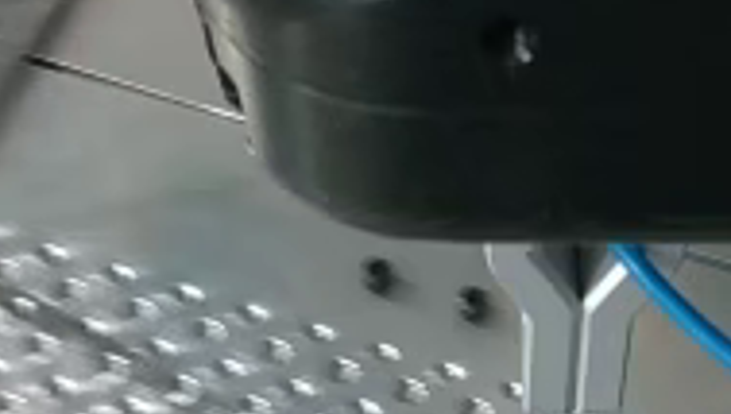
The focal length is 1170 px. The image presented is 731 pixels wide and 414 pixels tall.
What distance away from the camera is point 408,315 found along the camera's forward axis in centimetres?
34.6

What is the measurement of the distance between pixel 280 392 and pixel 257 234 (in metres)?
0.056

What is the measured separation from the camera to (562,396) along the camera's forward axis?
0.155 metres

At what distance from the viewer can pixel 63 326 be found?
338mm

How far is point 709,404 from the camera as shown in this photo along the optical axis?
332 mm

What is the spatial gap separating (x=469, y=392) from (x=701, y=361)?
72 mm

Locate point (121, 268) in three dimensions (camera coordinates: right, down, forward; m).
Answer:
(-0.071, 0.018, 0.352)

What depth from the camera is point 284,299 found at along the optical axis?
0.348 metres

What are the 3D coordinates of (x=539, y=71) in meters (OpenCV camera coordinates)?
(0.012, -0.009, 0.079)

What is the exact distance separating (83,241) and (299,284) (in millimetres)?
64

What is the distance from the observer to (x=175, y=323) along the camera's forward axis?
341mm

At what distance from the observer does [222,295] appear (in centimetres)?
34.7

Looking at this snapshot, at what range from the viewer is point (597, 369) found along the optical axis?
15.1cm

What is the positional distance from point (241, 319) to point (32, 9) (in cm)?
13.8

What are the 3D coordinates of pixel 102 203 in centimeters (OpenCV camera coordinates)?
(-7.9, -0.1, 36.7)

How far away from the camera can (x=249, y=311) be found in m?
0.346
